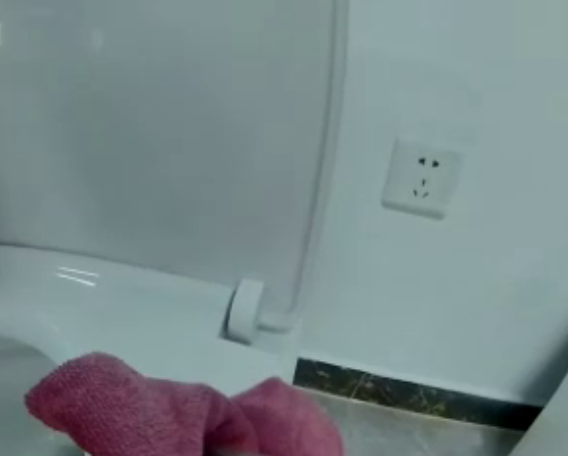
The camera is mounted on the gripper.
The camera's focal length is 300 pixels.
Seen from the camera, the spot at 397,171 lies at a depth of 16in.
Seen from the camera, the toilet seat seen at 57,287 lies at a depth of 7in.
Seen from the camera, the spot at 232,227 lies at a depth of 7in.
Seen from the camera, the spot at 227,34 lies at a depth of 5in.
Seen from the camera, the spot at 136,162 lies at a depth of 6in.
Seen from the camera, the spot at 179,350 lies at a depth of 6in.
